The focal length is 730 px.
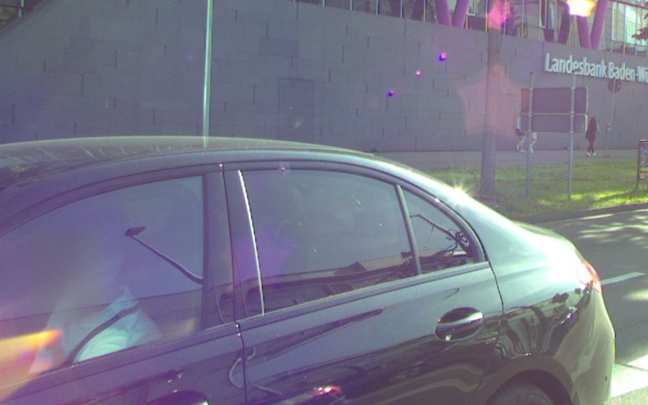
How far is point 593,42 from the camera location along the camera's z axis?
3586cm

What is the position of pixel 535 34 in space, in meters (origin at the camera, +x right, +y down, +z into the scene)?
(10.31, -7.88, 34.79)

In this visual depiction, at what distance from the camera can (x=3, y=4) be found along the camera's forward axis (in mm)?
20249

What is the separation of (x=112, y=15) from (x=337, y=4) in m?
10.1

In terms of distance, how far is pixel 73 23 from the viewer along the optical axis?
19064mm

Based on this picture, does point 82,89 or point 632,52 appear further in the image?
point 632,52

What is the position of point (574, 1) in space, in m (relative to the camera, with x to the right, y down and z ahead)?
(12.86, -9.95, 36.51)

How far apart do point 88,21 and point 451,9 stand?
15.2m

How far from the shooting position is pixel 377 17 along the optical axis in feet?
85.6

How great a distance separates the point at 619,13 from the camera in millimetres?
39201

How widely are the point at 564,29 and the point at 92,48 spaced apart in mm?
25350

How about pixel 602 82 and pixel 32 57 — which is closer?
pixel 32 57

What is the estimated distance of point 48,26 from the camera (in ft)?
61.2

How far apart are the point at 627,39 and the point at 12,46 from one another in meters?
33.4

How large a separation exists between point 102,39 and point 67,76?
1.38 metres

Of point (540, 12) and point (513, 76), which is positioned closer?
point (513, 76)

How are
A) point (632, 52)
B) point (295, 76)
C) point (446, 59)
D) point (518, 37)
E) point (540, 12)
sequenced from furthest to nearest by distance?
point (632, 52) > point (540, 12) > point (518, 37) > point (446, 59) > point (295, 76)

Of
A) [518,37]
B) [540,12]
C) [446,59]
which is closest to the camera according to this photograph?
[446,59]

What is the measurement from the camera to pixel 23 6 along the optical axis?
2047cm

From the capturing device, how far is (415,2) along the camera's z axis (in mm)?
29630

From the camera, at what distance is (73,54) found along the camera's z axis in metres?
19.2

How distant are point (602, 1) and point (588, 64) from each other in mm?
3785

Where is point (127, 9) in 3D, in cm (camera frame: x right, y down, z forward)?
(-550, -517, 1994)
